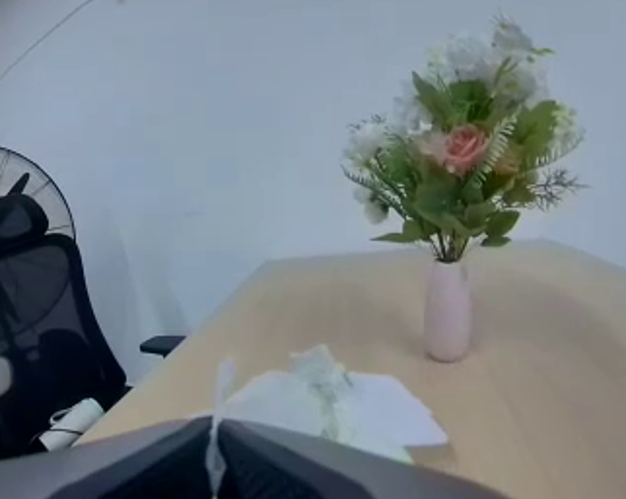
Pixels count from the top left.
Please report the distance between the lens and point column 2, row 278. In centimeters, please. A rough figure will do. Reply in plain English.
48 cm or so.
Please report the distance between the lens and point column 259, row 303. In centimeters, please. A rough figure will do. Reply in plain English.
63 cm or so.
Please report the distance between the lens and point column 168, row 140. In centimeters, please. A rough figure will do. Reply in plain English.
101 cm or so.
